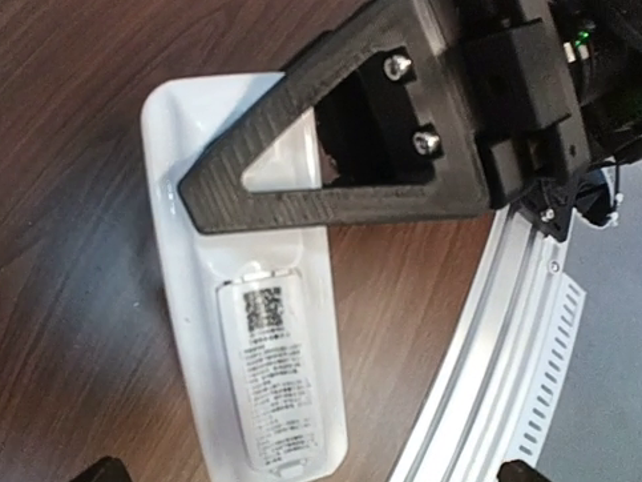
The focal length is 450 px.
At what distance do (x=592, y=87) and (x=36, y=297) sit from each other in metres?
0.297

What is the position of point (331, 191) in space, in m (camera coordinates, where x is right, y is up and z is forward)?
(0.003, 0.013, 0.113)

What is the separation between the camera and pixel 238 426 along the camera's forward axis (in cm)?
12.0

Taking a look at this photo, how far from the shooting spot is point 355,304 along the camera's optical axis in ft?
0.968

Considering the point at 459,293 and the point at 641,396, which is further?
the point at 641,396

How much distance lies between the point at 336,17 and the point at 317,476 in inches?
13.92

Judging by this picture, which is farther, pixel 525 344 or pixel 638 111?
pixel 525 344

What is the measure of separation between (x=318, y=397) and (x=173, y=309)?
0.049 m

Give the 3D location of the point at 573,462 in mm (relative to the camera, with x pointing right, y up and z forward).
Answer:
(229, -196, 325)

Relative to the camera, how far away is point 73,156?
0.254 metres

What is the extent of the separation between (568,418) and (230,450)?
339 mm

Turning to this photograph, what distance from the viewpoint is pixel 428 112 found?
11.0 centimetres

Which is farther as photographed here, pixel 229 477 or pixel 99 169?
pixel 99 169

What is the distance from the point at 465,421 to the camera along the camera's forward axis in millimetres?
300

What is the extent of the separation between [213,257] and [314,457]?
7.0 cm

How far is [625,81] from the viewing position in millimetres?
153

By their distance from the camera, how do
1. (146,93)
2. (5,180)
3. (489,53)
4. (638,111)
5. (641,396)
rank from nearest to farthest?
(489,53) < (638,111) < (5,180) < (146,93) < (641,396)

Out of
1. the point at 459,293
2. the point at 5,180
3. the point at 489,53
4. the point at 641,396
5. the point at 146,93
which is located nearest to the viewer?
the point at 489,53

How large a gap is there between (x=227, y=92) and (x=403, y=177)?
0.053 meters

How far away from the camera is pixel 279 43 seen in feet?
1.085

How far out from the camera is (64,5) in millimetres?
276

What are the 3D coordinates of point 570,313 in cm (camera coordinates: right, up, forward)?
(23.0, -6.4, 36.5)

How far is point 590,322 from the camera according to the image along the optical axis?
37.2 centimetres
